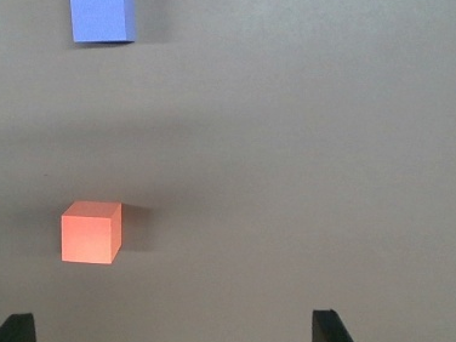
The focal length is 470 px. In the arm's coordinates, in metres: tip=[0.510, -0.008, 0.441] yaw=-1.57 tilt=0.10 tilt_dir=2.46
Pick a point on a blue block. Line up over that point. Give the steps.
Blue block: pixel (101, 7)
Spot straight below the gripper: (216, 127)
Gap right in the picture ≈ -0.124 m
Gap up in the picture ≈ 0.143 m
Picture right, in the arm's axes = (cos(yaw), sin(yaw)) = (cos(-1.57), sin(-1.57)) = (0.001, -1.000)
Picture up, in the arm's axes = (-sin(yaw), cos(yaw)) = (1.000, 0.001)
Move = gap right × picture right + gap up × picture up = -0.124 × (0.001, -1.000) + 0.143 × (1.000, 0.001) = (0.143, 0.124) m
Target = tip + move = (0.510, -0.008) + (0.143, 0.124) = (0.653, 0.116) m
Distance to move = √(0.143² + 0.124²) = 0.189 m
Already lined up (within 0.02 m)? 0.189 ≥ 0.02, so no
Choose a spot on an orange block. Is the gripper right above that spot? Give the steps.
Orange block: pixel (90, 222)
Spot straight below the gripper: (216, 127)
Gap right in the picture ≈ -0.152 m
Gap up in the picture ≈ -0.107 m
Picture right, in the arm's axes = (cos(yaw), sin(yaw)) = (cos(-1.57), sin(-1.57)) = (0.001, -1.000)
Picture up, in the arm's axes = (-sin(yaw), cos(yaw)) = (1.000, 0.001)
Move = gap right × picture right + gap up × picture up = -0.152 × (0.001, -1.000) + (-0.107) × (1.000, 0.001) = (-0.107, 0.152) m
Target = tip + move = (0.510, -0.008) + (-0.107, 0.152) = (0.403, 0.144) m
Distance to move = √((-0.107)² + 0.152²) = 0.186 m
Lined up (within 0.02 m)? 0.186 ≥ 0.02, so no
